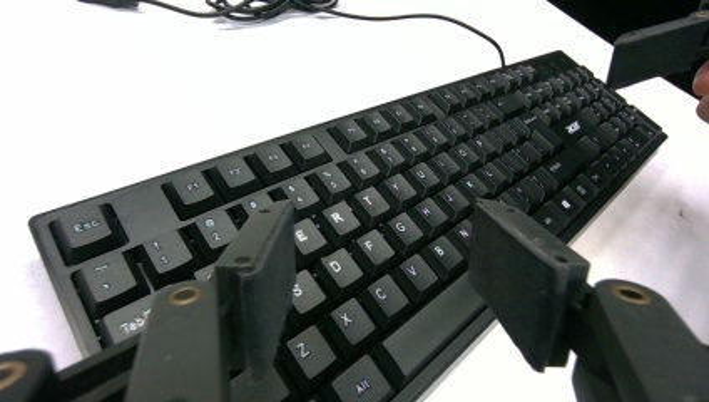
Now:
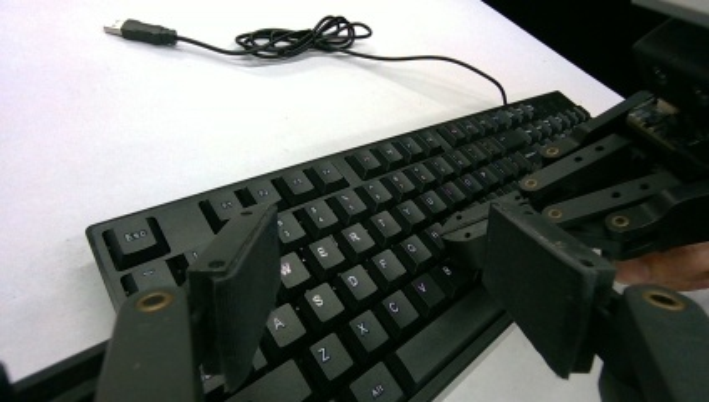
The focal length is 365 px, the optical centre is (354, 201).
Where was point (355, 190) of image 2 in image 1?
[338, 165]
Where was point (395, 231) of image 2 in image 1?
[383, 210]
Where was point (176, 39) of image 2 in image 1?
[138, 1]
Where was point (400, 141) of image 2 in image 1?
[388, 109]
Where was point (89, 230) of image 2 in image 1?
[32, 221]
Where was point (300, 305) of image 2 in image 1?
hidden
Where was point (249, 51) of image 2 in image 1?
[222, 12]
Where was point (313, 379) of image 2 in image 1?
[291, 377]
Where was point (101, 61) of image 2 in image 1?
[51, 26]
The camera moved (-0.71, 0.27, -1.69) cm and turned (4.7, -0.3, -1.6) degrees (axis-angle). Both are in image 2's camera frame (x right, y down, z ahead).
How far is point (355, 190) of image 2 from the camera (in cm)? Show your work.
In image 1: (338, 165)
Lens distortion: small
With the camera's turn undone = (338, 165) rotated by (-4.7, 0.3, 1.6) degrees = (341, 195)
Shift in x = 341 - 355 = -14 px
Pixels from centre = 341 - 354 = -13 px
Depth = (focal length × move right - pixels from centre × move ahead) / shift = (365 × (-0.71) - (-13) × (-1.69)) / (-14) = (-259.15 - 21.97) / (-14) = -281.12 / (-14) = 20.1 cm
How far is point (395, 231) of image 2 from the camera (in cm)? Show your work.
In image 1: (383, 210)
Lens distortion: small
With the camera's turn undone = (383, 210) rotated by (-4.7, 0.3, 1.6) degrees = (384, 241)
Shift in x = 384 - 395 = -11 px
Pixels from centre = 384 - 354 = 30 px
Depth = (focal length × move right - pixels from centre × move ahead) / shift = (365 × (-0.71) - 30 × (-1.69)) / (-11) = (-259.15 - (-50.7)) / (-11) = -208.45 / (-11) = 18.9 cm
